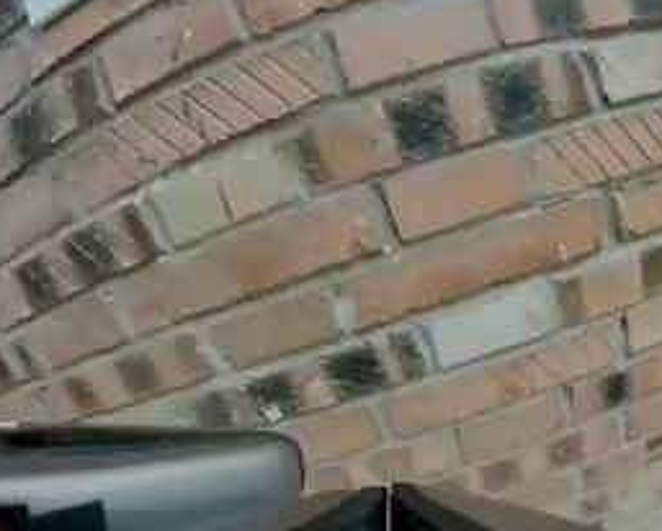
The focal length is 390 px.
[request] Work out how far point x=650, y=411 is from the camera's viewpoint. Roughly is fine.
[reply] About 33 cm
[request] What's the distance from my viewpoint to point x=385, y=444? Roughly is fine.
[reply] About 36 cm
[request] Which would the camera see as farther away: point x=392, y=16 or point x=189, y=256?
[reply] Point x=189, y=256
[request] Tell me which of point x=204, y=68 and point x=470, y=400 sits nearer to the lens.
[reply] Point x=204, y=68
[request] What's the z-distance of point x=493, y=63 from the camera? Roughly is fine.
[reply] About 26 cm
